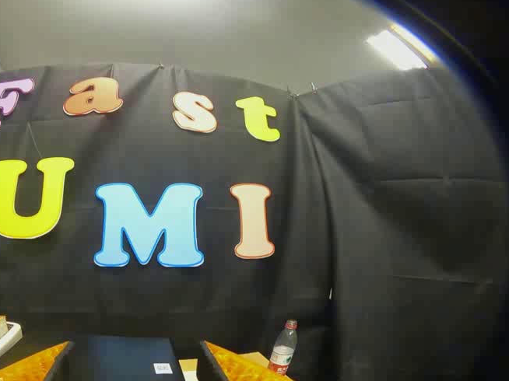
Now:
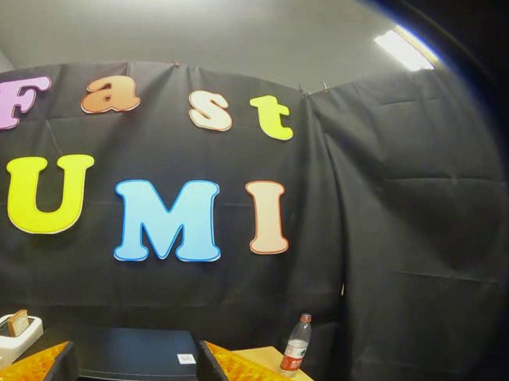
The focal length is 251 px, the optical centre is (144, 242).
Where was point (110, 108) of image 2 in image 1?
[92, 110]
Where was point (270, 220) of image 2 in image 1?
[255, 224]
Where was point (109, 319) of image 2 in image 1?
[89, 325]
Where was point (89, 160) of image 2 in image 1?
[69, 163]
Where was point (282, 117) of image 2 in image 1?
[269, 118]
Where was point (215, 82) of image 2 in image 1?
[201, 83]
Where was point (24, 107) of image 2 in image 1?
[6, 110]
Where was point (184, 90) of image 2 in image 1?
[169, 92]
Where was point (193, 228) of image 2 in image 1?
[175, 232]
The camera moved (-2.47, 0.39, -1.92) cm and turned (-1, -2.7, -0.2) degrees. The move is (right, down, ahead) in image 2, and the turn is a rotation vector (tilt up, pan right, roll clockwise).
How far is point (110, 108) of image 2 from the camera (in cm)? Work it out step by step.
In image 1: (92, 110)
Lens distortion: too large to triangulate
Depth ~ 80.7 cm
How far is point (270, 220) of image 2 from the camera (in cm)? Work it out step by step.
In image 1: (255, 224)
Lens distortion: too large to triangulate
Depth ~ 82.4 cm
